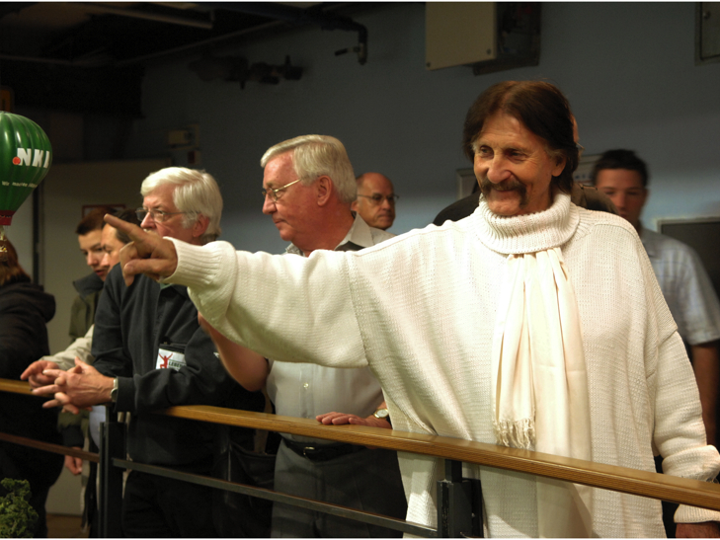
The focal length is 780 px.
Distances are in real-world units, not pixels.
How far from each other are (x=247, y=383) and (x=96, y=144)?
5315 mm

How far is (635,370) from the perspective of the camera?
1.55 metres

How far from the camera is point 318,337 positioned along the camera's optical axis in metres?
1.51

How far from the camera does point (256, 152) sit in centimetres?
594

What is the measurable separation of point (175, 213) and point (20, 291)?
1.02 meters

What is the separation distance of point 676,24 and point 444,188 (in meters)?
1.58

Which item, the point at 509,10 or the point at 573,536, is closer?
the point at 573,536

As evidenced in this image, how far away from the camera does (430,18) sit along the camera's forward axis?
4525mm

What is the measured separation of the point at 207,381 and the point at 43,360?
0.67 meters

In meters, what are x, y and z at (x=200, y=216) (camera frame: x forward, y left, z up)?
(2.55, 0.52, 0.17)

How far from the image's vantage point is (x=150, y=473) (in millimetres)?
2264

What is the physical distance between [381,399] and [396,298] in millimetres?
628

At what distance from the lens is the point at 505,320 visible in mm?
1508

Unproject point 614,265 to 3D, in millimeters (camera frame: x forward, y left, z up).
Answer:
(1590, -518, 10)

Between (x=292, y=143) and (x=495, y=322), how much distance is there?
1.02m

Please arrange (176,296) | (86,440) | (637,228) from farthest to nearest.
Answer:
(86,440)
(637,228)
(176,296)

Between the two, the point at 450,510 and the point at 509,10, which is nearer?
the point at 450,510

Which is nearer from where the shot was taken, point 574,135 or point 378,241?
point 574,135

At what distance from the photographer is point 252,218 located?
591 centimetres

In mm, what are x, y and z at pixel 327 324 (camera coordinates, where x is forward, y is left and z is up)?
(1527, 64, -106)

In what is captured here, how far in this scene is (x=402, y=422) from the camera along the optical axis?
165cm

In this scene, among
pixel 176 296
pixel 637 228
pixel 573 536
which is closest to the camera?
pixel 573 536

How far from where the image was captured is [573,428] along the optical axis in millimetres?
1480
